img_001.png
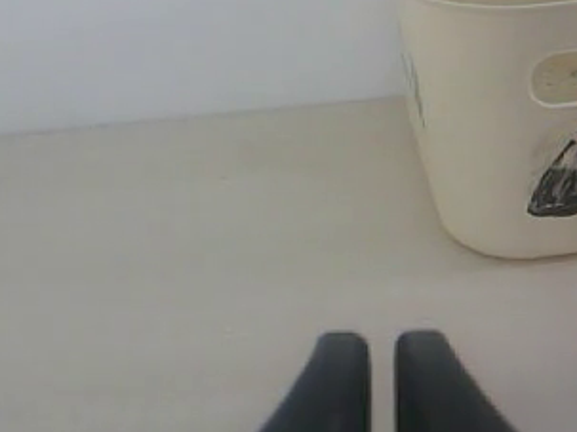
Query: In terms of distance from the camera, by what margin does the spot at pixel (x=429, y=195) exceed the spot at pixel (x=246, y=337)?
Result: 98mm
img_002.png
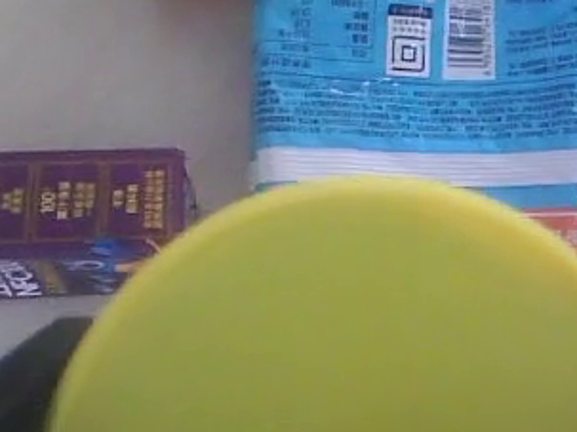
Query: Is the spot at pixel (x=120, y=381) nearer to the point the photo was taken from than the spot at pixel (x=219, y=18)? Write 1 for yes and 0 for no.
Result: 1
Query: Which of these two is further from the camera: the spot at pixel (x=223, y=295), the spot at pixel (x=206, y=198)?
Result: the spot at pixel (x=206, y=198)
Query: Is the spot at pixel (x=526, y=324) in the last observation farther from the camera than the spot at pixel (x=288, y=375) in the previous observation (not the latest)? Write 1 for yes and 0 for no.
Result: 0
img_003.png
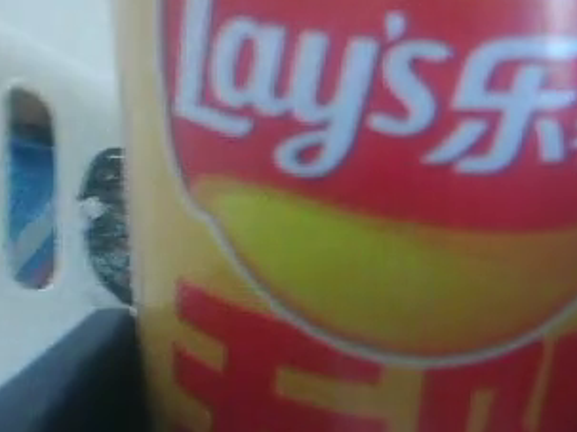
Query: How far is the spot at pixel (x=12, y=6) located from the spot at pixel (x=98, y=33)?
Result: 80mm
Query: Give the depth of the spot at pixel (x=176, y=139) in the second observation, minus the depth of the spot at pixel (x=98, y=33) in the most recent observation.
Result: -172mm
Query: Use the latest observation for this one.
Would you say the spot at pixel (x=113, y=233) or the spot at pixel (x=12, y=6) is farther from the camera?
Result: the spot at pixel (x=12, y=6)
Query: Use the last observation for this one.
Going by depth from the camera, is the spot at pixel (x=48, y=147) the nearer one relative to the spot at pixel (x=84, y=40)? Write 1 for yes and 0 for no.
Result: 1
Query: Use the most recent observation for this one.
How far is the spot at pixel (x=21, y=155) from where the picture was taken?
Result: 384mm
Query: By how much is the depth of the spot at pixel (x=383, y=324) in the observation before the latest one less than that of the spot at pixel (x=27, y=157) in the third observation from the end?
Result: 558mm
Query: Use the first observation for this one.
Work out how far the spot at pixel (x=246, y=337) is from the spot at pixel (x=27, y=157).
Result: 274mm
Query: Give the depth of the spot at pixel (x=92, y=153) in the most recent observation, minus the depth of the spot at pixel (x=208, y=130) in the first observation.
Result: -271mm
